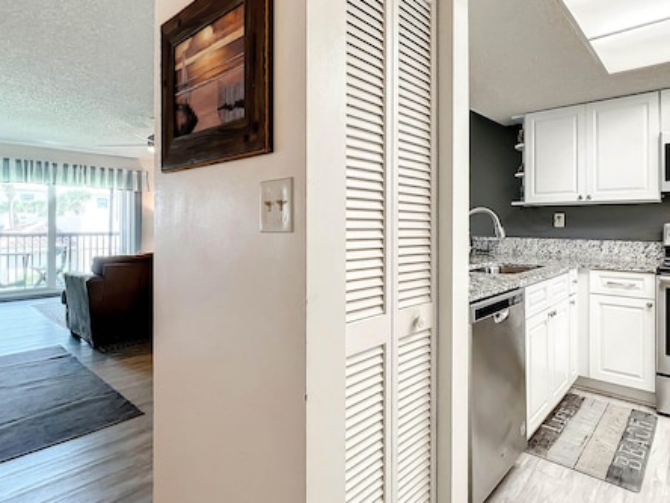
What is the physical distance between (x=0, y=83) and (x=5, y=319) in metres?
3.14

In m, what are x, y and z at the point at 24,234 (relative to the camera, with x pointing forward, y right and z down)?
(6.75, -4.79, -0.30)

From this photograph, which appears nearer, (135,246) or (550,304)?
(550,304)

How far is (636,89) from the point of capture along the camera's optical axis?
259cm

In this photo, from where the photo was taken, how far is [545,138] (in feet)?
10.3

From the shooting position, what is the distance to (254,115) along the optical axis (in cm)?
96

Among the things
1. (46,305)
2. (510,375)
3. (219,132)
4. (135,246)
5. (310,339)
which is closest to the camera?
(310,339)

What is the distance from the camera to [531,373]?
207cm

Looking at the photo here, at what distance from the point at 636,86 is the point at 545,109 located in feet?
2.14

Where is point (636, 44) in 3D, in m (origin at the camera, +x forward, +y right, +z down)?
(2.31, 1.91, -1.31)

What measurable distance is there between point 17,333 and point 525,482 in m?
5.18

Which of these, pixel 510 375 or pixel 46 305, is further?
pixel 46 305

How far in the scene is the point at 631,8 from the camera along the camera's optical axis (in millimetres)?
1952

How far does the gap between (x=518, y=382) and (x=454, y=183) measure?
3.51 ft

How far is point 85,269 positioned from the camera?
23.5ft

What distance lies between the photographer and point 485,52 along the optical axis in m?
2.14

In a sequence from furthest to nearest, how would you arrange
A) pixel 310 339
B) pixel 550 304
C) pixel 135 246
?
pixel 135 246 → pixel 550 304 → pixel 310 339

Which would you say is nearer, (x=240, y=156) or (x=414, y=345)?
(x=240, y=156)

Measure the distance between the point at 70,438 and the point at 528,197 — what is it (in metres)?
3.56

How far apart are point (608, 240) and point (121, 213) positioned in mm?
7636

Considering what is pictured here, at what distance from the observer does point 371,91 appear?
1129mm

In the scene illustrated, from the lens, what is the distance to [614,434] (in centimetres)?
224

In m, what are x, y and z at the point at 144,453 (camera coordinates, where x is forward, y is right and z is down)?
(2.32, -0.99, 1.06)
